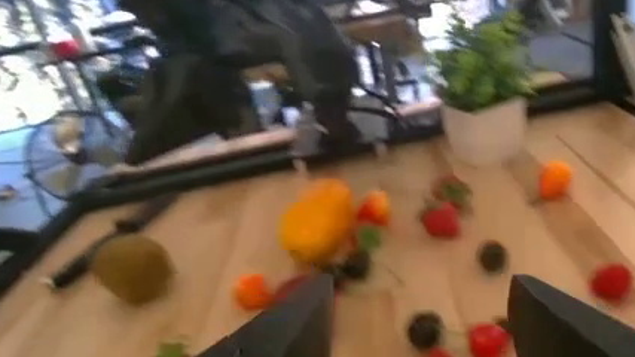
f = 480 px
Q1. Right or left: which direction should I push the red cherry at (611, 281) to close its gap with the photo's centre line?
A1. Left.

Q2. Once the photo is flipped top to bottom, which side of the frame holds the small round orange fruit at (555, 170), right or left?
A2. Right.

